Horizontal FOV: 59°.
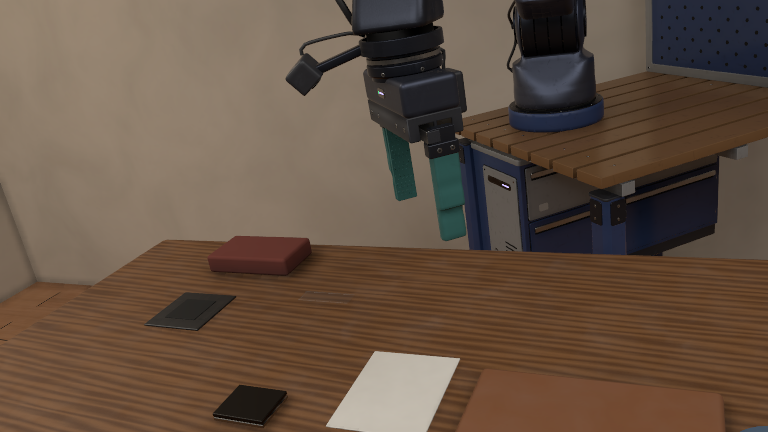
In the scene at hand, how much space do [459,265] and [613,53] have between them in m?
1.214

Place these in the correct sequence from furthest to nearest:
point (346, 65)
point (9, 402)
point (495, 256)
point (346, 65), point (495, 256), point (9, 402)

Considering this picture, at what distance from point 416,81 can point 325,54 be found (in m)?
1.783

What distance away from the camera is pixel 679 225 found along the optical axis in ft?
5.350

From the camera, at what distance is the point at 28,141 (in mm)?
2944

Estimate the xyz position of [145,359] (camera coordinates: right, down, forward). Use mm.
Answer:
(-291, 175, 828)

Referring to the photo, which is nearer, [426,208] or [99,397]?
[99,397]

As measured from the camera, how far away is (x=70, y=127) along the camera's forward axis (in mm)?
2814

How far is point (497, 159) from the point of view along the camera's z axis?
1489 millimetres

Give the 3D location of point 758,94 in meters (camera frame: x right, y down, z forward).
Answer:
(0.787, -0.255, 1.427)

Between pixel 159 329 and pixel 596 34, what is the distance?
1487 millimetres

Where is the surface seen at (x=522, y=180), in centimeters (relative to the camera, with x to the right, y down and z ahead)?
(29.1, -7.4, 142.5)

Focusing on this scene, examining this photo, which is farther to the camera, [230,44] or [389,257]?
[230,44]

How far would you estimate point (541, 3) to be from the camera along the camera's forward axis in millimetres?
1255

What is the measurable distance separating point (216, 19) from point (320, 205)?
0.740 m

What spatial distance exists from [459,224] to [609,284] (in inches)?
14.06

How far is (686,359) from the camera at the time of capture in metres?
0.670

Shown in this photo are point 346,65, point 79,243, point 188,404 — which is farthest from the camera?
point 79,243

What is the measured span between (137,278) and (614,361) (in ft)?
2.388

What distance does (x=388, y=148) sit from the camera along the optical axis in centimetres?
64.9

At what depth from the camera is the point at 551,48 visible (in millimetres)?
1380

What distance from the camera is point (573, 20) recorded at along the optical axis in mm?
1328

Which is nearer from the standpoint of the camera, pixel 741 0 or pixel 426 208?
pixel 741 0
